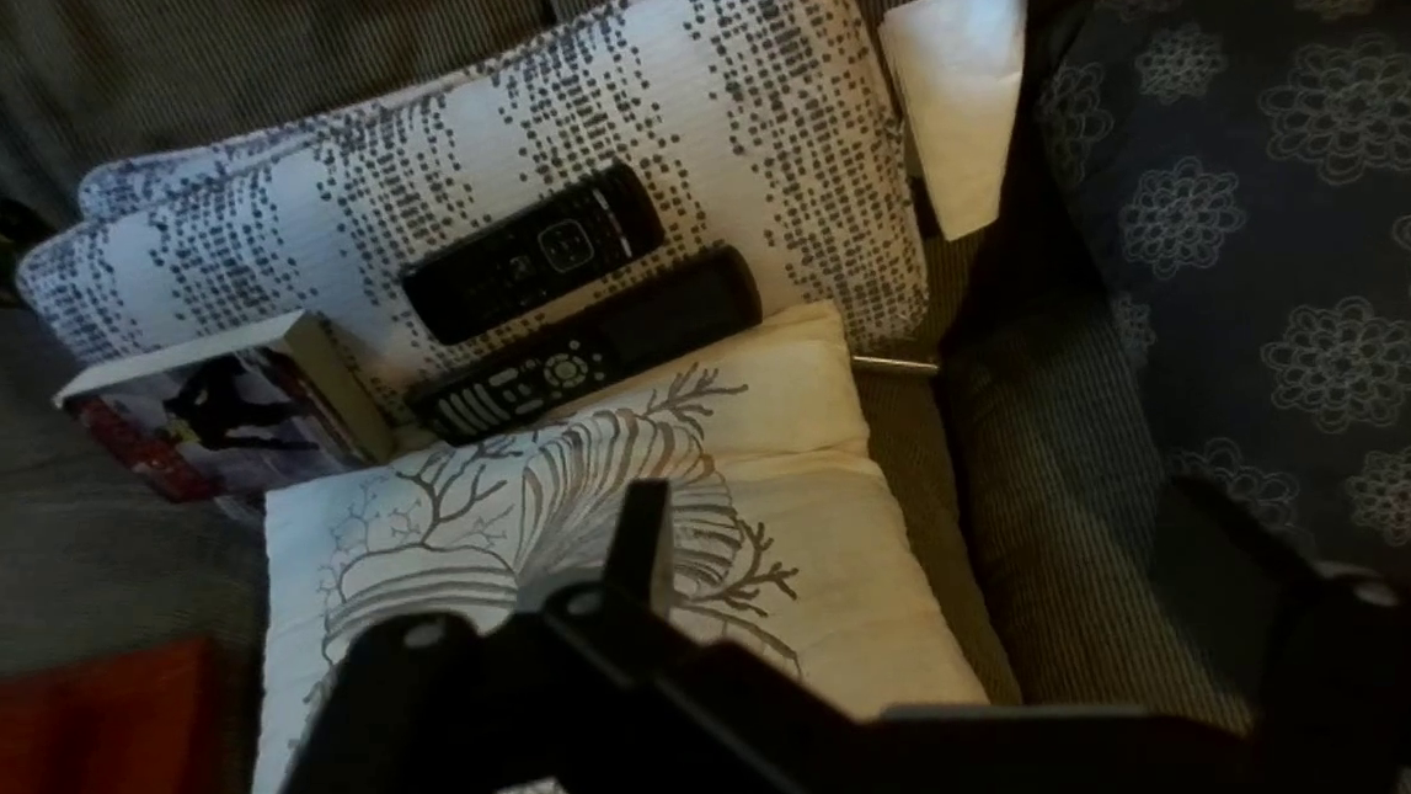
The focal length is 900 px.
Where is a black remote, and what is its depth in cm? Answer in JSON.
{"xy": [581, 234], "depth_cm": 51.9}
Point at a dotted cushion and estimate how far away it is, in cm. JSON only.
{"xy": [707, 83], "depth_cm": 51.5}
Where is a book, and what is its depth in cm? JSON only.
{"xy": [231, 413], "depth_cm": 56.4}
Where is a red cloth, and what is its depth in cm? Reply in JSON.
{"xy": [84, 739], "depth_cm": 60.6}
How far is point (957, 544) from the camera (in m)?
0.691
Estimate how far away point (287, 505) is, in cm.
59.1
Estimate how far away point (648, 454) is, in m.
0.553
